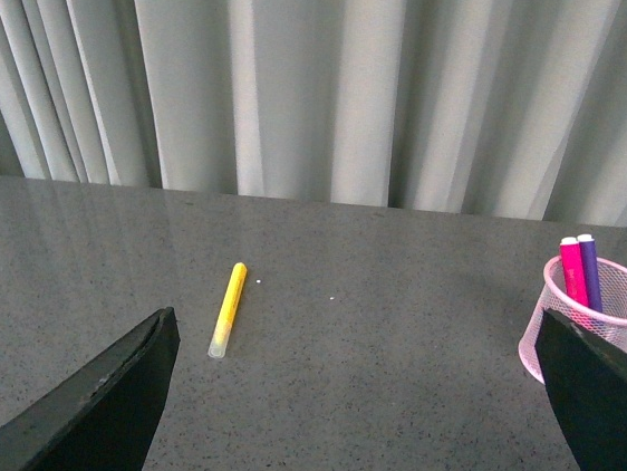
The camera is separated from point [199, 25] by 57.5 cm.
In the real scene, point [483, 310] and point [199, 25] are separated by 49.7 cm, point to point.
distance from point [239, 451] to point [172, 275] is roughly 24.2 cm
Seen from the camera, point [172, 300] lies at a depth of 47.8 cm.
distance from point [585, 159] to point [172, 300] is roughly 59.8 cm
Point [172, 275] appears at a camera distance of 51.7 cm.
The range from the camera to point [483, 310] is 48.7 cm.
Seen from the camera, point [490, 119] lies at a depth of 62.9 cm.
